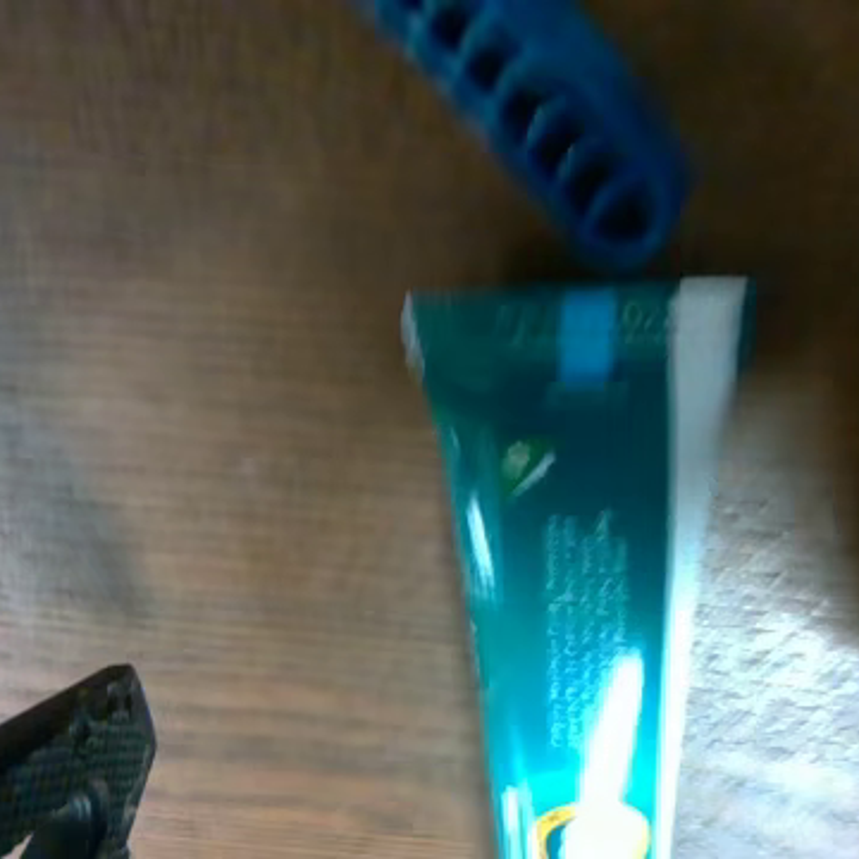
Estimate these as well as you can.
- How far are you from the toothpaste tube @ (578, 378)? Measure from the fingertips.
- 4.3 centimeters from the fingertips.
